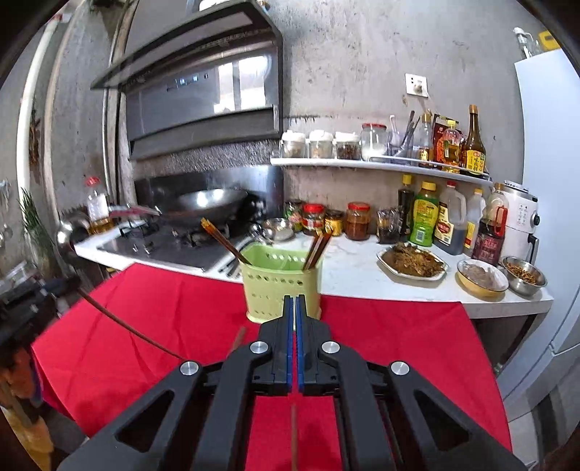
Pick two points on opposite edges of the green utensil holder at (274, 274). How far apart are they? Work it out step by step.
Actual size ≈ 13.6 cm
Edges: (243, 283), (319, 285)
Size in the image = √((319 − 243)² + (285 − 283)²) = 76 px
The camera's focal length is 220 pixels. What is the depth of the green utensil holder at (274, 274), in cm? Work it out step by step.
Distance = focal length × actual size / size in the image = 220 × 13.6 / 76 = 39.4 cm
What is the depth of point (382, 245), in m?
0.762
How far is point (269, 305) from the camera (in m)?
0.400
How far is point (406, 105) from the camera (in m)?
0.622
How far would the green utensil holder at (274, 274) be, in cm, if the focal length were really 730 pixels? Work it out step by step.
Distance = focal length × actual size / size in the image = 730 × 13.6 / 76 = 130.6 cm
